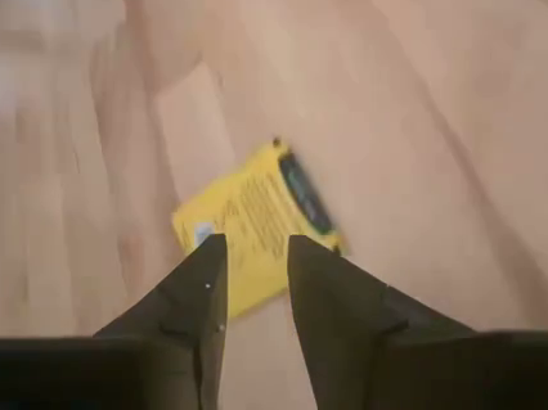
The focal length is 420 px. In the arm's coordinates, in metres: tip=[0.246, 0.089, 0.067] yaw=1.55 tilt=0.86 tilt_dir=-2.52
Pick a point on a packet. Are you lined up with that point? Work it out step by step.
Packet: at (252, 225)
Going straight down, the gripper lands at: (358, 273)
Error right in the image: about -0.048 m
Error up in the image: about 0.024 m
Image right, in the arm's axes = (cos(yaw), sin(yaw)) = (cos(1.55), sin(1.55)) = (0.021, 1.000)
Image up, in the arm's axes = (-sin(yaw), cos(yaw)) = (-1.000, 0.021)
Move = error right * image right + error up * image up = -0.048 * (0.021, 1.000) + 0.024 * (-1.000, 0.021) = (-0.025, -0.047) m
New position = tip + move = (0.246, 0.089) + (-0.025, -0.047) = (0.221, 0.042) m
Length of the move = sqrt((-0.025)^2 + (-0.047)^2) = 0.053 m
Lined up (within 0.02 m)? 0.053 >= 0.02, so no
